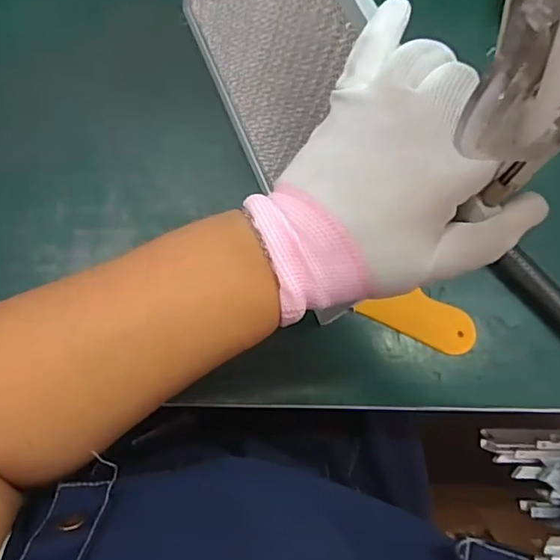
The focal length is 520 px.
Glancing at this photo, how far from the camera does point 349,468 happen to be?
489mm

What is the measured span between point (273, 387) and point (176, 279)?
0.721ft

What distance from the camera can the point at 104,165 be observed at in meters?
0.453

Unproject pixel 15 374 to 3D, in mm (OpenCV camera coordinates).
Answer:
(-117, 42, 214)

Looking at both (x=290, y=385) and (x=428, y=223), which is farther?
(x=290, y=385)

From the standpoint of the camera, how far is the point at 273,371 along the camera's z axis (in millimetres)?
432

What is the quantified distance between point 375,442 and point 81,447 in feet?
1.052

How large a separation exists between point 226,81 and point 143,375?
330 mm

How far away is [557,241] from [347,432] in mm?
245

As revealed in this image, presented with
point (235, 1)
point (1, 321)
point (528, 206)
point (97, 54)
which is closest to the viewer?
point (1, 321)

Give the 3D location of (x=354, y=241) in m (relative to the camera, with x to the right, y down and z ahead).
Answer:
(0.031, -0.017, 0.242)

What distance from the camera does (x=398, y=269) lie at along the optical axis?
250mm

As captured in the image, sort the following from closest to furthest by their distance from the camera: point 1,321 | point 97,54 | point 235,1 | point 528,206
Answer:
point 1,321, point 528,206, point 235,1, point 97,54

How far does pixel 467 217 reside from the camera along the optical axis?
0.255 metres

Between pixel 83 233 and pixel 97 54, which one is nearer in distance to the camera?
pixel 83 233

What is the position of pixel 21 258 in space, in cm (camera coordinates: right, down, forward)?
(-22.4, -1.9, 41.8)

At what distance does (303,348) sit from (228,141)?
0.657 ft

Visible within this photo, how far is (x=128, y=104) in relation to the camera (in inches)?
18.74

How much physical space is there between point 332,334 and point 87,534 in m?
0.267

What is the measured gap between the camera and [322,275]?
9.65 inches

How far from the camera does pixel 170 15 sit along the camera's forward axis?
504 mm

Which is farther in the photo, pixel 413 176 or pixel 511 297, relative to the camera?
pixel 511 297

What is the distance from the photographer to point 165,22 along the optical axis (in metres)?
0.504
